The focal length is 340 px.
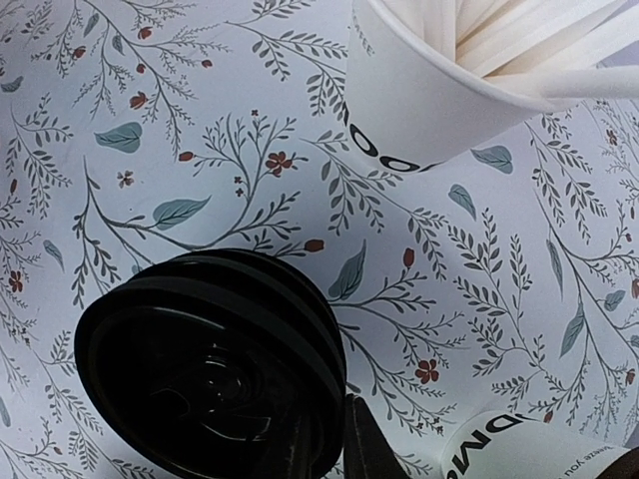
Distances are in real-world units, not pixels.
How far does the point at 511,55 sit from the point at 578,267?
0.17 metres

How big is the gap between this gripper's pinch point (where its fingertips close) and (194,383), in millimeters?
44

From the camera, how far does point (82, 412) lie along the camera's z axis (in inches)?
5.79

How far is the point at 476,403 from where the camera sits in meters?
0.17

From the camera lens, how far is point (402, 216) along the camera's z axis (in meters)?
0.18

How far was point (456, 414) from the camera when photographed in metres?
0.17

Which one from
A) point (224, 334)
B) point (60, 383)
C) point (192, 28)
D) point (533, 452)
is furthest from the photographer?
point (192, 28)

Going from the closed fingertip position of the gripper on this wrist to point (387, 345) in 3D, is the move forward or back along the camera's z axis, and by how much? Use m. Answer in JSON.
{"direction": "forward", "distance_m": 0.076}

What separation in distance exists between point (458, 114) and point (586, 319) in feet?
0.64

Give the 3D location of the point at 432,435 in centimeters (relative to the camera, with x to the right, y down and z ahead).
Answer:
(6.4, 11.3, 16.5)

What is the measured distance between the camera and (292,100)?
0.18 meters

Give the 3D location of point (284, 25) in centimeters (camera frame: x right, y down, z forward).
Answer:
(-2.3, -13.4, 18.7)

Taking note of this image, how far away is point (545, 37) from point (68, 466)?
32.0 centimetres

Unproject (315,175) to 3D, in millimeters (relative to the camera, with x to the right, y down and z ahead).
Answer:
(-3, -32, 176)

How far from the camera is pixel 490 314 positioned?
176mm

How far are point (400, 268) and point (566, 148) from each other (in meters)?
0.16

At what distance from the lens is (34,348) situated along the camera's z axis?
0.15m

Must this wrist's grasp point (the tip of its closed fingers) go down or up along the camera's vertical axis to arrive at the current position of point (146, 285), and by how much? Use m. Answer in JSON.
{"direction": "up", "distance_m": 0.041}

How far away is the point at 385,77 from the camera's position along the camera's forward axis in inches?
3.77

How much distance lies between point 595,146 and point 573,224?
0.253 feet

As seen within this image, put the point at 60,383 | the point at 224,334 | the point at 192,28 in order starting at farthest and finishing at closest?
1. the point at 192,28
2. the point at 60,383
3. the point at 224,334

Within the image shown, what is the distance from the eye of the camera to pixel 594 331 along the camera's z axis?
0.18 m

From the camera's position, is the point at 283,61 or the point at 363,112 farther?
the point at 283,61

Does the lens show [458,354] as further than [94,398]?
Yes

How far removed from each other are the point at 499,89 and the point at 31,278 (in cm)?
24.2

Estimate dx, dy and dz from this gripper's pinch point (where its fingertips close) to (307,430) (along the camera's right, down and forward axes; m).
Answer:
(-0.005, -0.006, -0.021)
